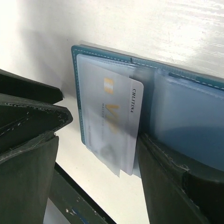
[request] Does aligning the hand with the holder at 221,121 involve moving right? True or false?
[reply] True.
